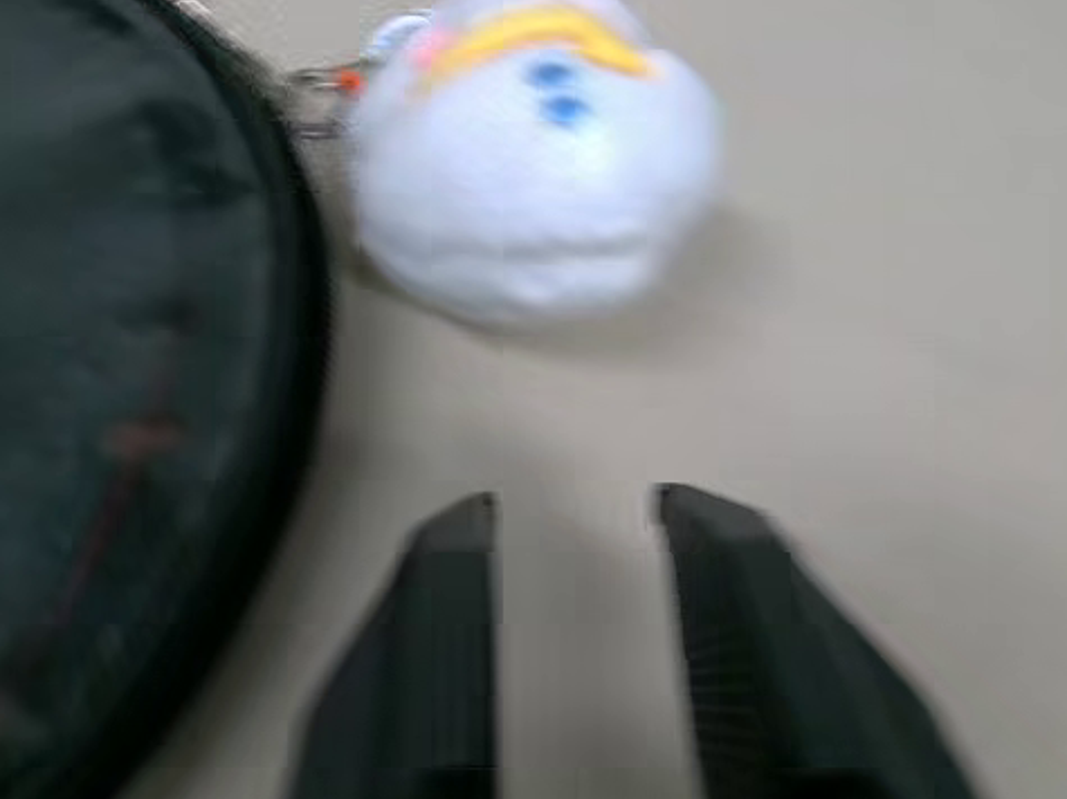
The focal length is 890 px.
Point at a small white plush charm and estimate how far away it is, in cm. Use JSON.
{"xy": [535, 147], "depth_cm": 14.1}
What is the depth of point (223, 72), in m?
0.162
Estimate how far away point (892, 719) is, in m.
0.068
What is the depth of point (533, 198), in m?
0.142
